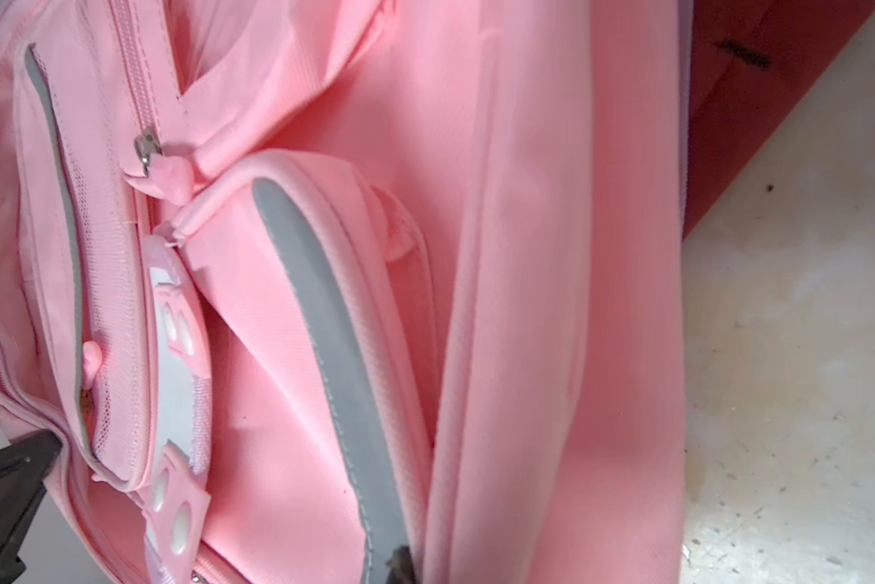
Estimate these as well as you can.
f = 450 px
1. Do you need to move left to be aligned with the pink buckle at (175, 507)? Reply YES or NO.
YES
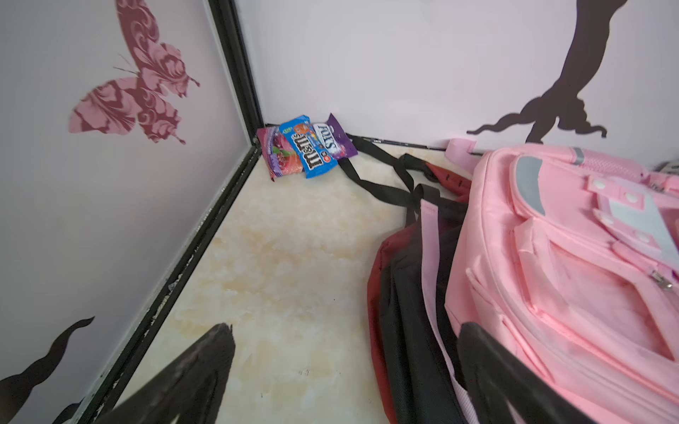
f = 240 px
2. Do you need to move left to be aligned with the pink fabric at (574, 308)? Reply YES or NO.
NO
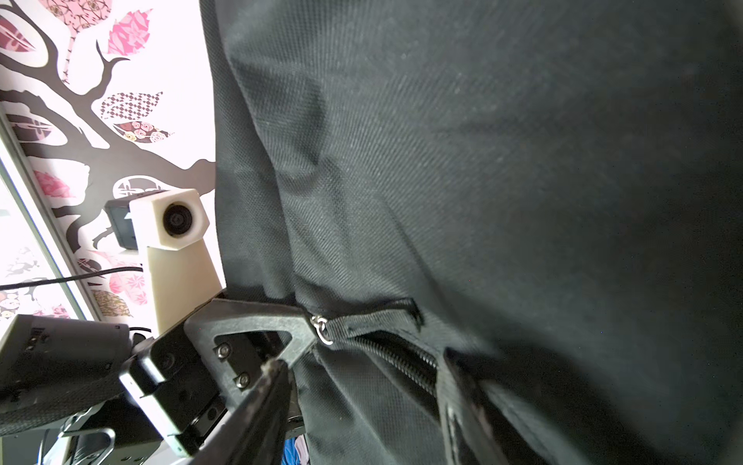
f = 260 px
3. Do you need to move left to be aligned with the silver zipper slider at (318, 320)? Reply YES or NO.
YES
